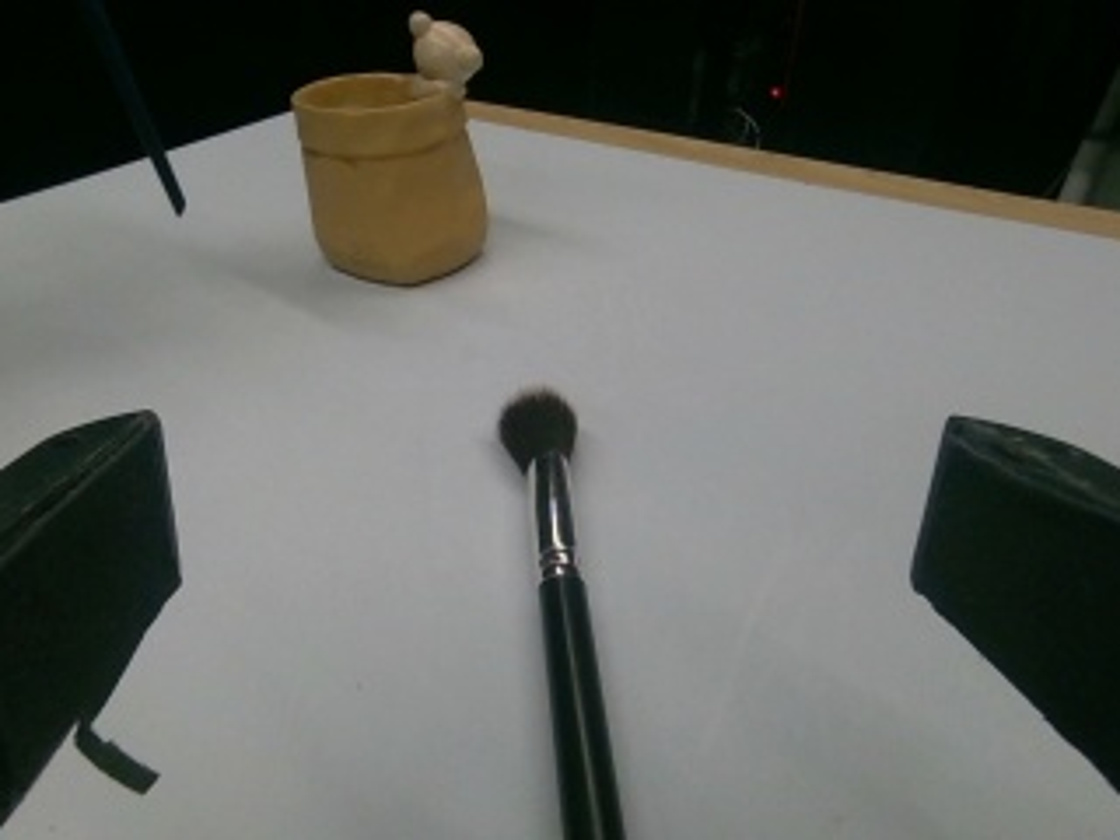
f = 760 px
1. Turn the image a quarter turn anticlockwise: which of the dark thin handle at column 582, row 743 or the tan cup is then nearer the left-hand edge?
the tan cup
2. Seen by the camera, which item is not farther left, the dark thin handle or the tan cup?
the dark thin handle
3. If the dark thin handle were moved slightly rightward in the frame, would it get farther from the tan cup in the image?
yes
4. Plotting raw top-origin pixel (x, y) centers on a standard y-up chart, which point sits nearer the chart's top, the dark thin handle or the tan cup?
the dark thin handle
